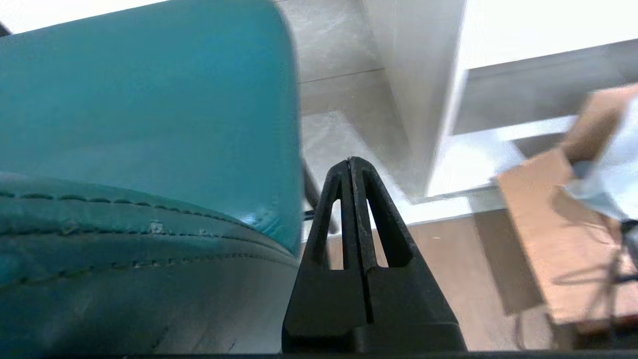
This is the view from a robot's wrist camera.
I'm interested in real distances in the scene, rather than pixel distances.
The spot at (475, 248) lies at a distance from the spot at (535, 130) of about 32.6cm.
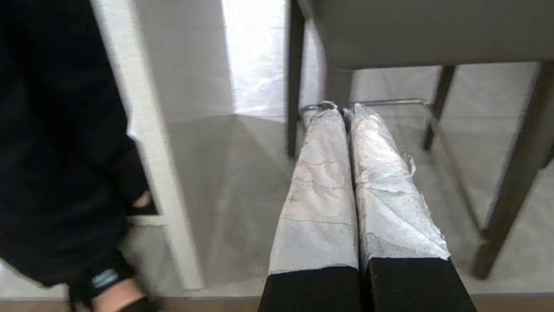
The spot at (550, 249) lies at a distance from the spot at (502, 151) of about 34.0cm.
